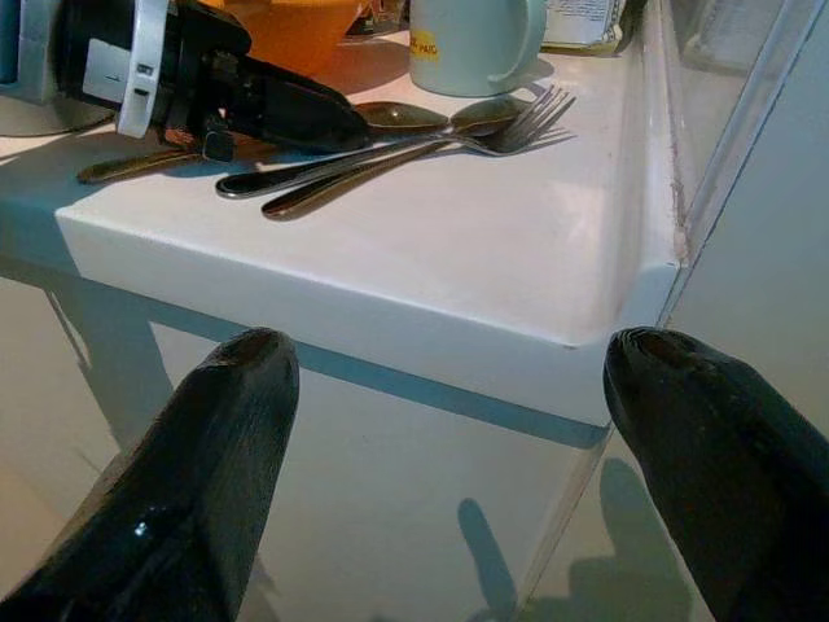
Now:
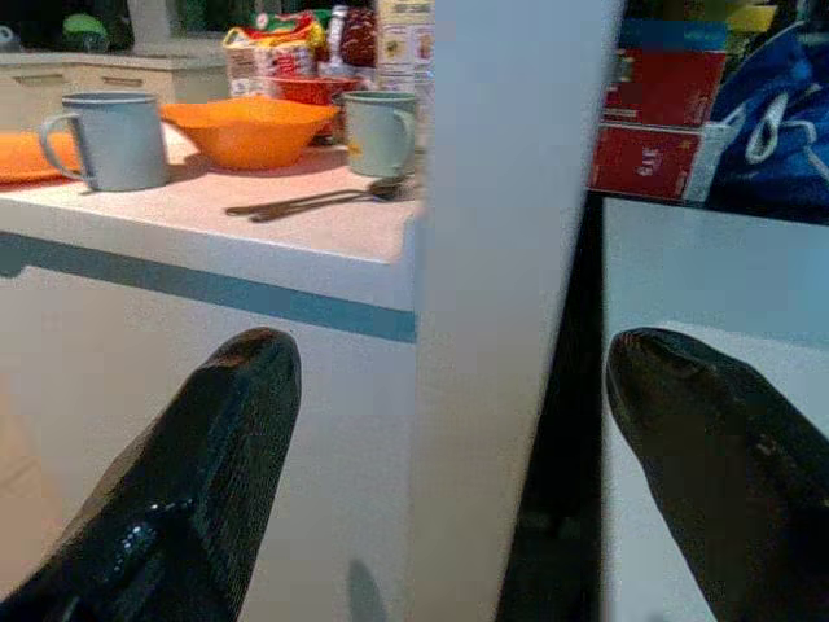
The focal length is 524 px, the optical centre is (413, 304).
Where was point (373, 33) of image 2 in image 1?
out of view
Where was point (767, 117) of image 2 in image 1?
out of view
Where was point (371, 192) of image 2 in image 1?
[461, 133]
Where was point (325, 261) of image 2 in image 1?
[423, 325]
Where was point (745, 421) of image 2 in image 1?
on the gripper
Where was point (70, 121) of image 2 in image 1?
out of view
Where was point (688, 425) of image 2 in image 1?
on the gripper
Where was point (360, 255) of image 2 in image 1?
[501, 324]
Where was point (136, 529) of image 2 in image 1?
on the gripper
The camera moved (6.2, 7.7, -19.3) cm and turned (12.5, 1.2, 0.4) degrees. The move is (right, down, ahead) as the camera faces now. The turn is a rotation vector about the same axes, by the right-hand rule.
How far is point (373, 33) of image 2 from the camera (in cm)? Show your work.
In image 1: out of view, so can't triangulate
Depth: about 70.5 cm
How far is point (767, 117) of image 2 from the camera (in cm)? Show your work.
In image 1: out of view, so can't triangulate
Depth: about 77.5 cm
